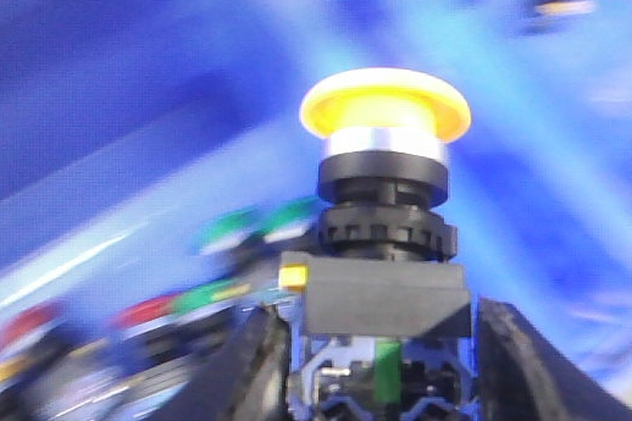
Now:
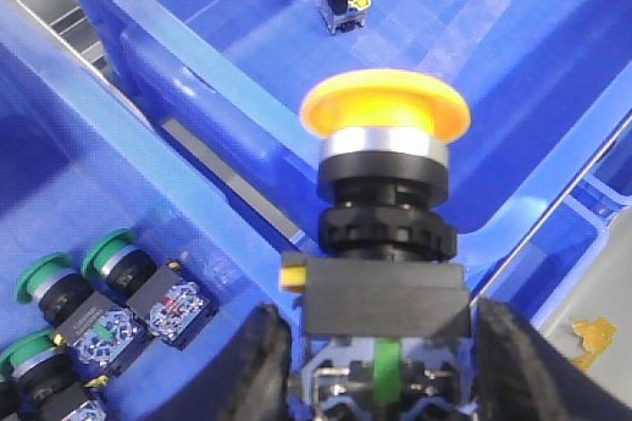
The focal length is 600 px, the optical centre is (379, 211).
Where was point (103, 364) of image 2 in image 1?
hidden
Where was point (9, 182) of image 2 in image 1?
[197, 133]
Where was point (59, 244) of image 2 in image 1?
[236, 200]
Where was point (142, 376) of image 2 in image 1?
hidden
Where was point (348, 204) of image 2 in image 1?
moved
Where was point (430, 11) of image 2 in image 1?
[618, 28]
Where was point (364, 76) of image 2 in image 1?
moved
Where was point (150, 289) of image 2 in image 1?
hidden
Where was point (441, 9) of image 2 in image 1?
[630, 27]
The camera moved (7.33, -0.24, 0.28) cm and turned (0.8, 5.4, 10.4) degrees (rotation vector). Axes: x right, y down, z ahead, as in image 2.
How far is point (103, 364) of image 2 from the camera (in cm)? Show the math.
Match in image 1: hidden, so can't triangulate
Estimated depth ~ 33.9 cm
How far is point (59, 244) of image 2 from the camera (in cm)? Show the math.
Match in image 1: (236, 200)
Lens distortion: small
Corrected for the turn = (236, 200) rotated by (-0.8, -5.4, -10.4) degrees = (176, 240)
Parallax in x = 176 - 59 = 117 px
Pixels from centre = 176 - 379 = -203 px
Depth = (focal length * move right - pixels from centre * move ahead) / parallax = (600 * 7.33 - (-203) * 0.28) / 117 = (4398 - (-56.84)) / 117 = 4454.84 / 117 = 38.1 cm
